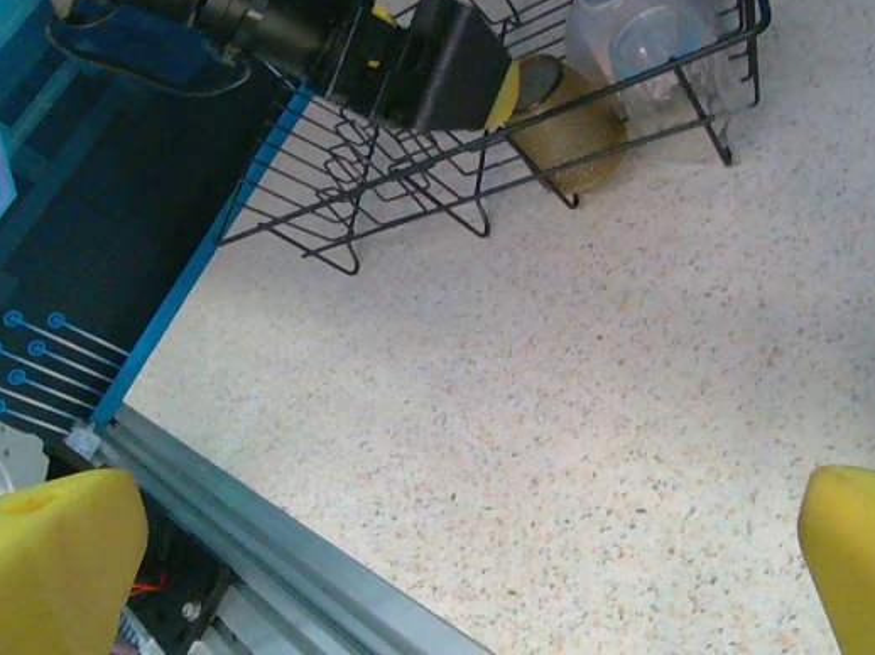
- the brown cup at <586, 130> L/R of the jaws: right
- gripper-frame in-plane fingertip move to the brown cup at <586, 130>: right by 0.079 metres, down by 0.044 metres
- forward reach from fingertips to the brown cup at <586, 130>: 0.352 metres
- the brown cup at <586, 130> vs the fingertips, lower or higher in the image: higher
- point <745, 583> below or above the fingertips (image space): below
